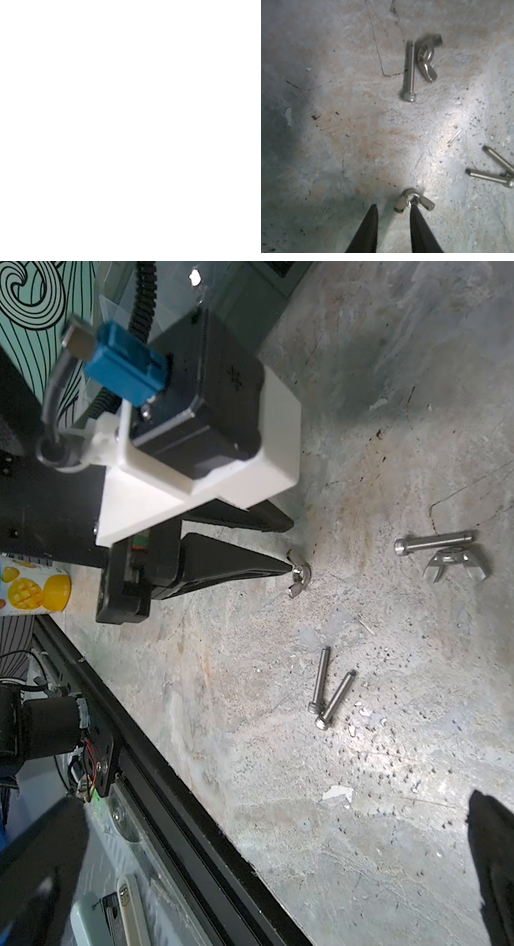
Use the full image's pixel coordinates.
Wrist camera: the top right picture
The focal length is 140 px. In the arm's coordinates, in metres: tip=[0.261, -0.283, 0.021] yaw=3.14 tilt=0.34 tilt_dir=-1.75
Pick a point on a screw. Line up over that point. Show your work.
Screw: pixel (409, 71)
Where the gripper would land: (393, 192)
Gap right in the image ≈ 0.011 m
Gap up in the image ≈ 0.085 m
Image right, in the arm's axes = (cos(yaw), sin(yaw)) = (cos(3.14), sin(3.14)) = (-1.000, 0.002)
Image up, in the arm's axes = (-sin(yaw), cos(yaw)) = (-0.002, -1.000)
Move = gap right × image right + gap up × image up = 0.011 × (-1.000, 0.002) + 0.085 × (-0.002, -1.000) = (-0.011, -0.085) m
Goal = tip + move = (0.261, -0.283) + (-0.011, -0.085) = (0.250, -0.368) m
Length of the move = √((-0.011)² + (-0.085)²) = 0.086 m
Lined up before moving (within 0.02 m)? 0.086 ≥ 0.02, so no
